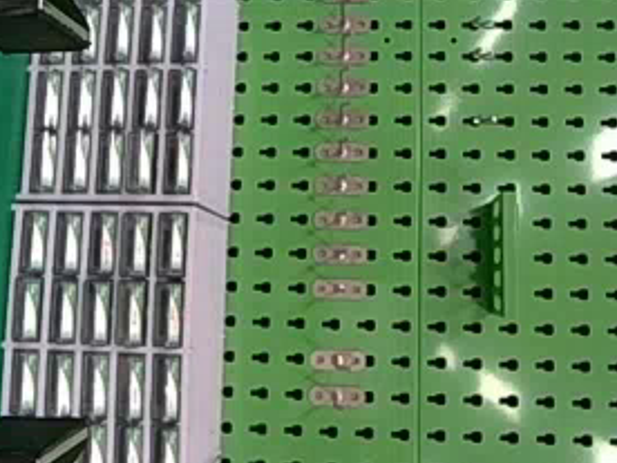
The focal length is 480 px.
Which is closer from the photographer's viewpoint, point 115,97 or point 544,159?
point 115,97

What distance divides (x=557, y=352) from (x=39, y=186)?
706 mm

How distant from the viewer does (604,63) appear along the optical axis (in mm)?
688

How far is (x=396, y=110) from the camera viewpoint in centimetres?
71.0

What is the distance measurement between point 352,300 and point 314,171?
0.197 m

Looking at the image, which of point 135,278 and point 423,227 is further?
point 423,227

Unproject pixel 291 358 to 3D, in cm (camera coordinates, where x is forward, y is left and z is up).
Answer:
(69.9, 2.4, -18.5)

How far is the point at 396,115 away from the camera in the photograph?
0.709 meters

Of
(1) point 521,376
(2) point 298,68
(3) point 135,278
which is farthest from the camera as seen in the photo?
(2) point 298,68

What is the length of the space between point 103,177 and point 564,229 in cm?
61.5

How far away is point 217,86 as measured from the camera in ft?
2.113

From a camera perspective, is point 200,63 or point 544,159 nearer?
point 200,63

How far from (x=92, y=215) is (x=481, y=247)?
1.675 feet

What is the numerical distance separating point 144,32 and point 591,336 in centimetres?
71.1

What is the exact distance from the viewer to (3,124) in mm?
567

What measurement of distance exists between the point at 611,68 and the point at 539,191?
0.682 feet

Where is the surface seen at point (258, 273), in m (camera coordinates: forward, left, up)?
(0.703, 0.072, -0.062)

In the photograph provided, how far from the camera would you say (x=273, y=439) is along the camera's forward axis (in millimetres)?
675

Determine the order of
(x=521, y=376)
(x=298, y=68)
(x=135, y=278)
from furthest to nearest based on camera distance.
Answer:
1. (x=298, y=68)
2. (x=521, y=376)
3. (x=135, y=278)

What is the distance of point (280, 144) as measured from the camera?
0.721 meters

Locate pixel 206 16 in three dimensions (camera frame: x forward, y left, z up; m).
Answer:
(0.599, 0.125, 0.265)

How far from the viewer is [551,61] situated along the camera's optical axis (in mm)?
696

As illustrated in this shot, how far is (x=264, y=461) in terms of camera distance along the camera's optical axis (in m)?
0.672
